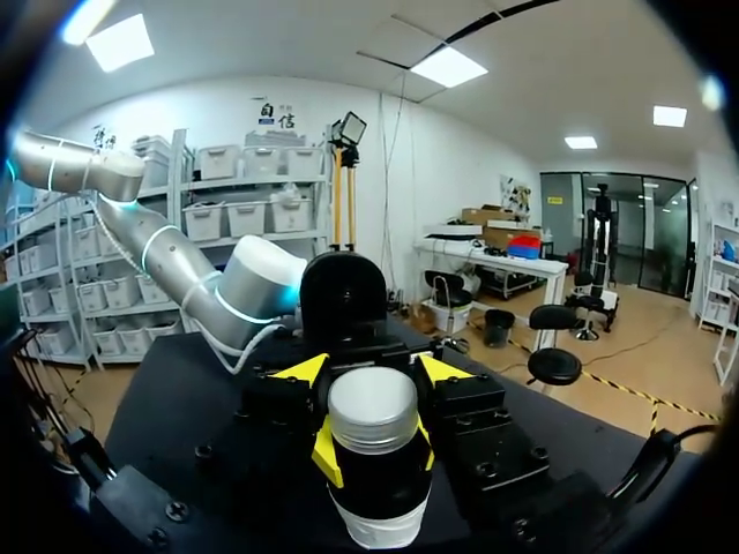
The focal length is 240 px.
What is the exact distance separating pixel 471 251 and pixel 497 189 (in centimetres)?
227.2

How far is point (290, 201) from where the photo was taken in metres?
1.517

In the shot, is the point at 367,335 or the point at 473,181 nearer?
the point at 367,335

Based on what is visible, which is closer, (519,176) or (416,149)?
(416,149)

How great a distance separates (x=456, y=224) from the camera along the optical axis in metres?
2.264

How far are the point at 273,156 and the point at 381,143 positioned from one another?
1317 mm

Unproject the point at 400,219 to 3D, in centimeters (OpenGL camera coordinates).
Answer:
(27.8, 57.2, -264.9)

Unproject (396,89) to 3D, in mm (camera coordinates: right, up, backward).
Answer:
(247, 2070, -2199)

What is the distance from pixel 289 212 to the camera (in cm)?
157.7

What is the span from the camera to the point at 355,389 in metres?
0.098

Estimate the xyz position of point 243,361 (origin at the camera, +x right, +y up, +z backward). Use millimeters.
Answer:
(-177, -121, -277)

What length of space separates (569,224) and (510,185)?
1.889m

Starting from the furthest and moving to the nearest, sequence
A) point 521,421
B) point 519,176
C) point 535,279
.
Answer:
point 519,176 > point 535,279 > point 521,421

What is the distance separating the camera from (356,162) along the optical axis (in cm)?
183.0

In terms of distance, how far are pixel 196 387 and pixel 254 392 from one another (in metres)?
0.399

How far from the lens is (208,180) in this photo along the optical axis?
1.294m

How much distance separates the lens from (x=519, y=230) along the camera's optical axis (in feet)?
8.395

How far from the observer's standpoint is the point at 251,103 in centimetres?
167.6

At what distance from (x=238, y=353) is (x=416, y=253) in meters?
2.654

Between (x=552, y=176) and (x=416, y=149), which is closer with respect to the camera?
(x=416, y=149)

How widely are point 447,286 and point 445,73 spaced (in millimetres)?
2063

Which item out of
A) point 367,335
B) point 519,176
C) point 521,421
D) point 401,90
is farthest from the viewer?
point 519,176

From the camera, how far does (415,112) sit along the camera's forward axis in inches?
99.09
